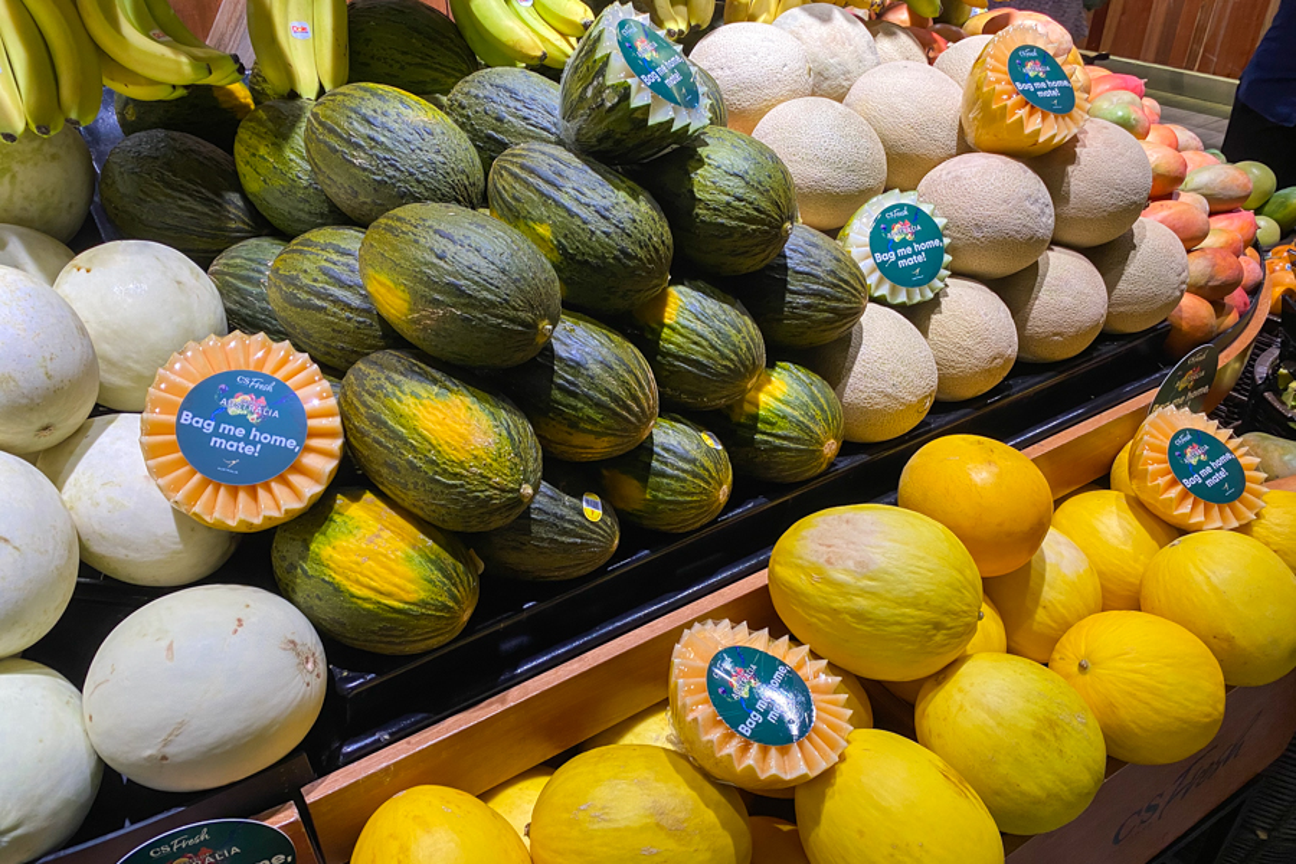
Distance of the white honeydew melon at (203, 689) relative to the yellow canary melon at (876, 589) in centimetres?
About 56.5 cm
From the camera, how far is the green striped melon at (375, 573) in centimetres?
About 82.8 cm
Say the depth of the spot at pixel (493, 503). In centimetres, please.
About 83.7 cm
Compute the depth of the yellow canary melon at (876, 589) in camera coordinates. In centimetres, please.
About 89.4 cm
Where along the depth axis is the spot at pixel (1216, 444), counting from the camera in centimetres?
About 121.6 cm
